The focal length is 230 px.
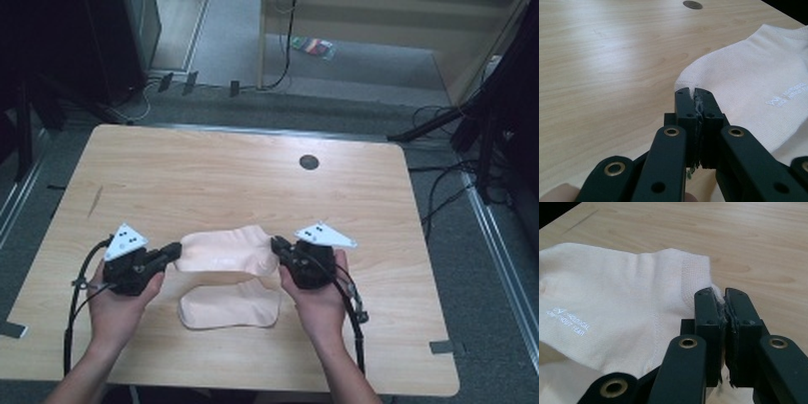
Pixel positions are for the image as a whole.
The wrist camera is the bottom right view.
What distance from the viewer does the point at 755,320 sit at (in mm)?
76

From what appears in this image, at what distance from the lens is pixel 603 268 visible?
0.581 feet

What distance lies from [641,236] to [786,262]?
22.2cm

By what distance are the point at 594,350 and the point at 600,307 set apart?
0.038 metres

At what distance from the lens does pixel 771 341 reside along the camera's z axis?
70mm

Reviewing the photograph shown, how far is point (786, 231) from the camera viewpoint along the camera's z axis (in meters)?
0.276

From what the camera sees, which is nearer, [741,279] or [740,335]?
[740,335]

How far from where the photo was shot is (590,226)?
16.77 inches

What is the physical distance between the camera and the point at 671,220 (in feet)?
1.205

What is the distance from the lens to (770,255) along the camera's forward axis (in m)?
0.258

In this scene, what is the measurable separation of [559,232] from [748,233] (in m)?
0.345

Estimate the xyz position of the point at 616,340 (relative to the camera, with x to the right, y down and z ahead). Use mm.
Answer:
(-31, 21, 135)

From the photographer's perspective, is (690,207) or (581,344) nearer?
(581,344)

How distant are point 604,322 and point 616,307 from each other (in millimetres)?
14

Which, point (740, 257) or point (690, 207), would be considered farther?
point (690, 207)

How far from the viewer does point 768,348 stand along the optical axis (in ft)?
0.217

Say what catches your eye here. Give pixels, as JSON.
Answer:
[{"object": "cuff", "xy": [717, 297]}]

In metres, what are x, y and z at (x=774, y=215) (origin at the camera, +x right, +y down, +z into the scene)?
(0.145, -0.126, 0.305)
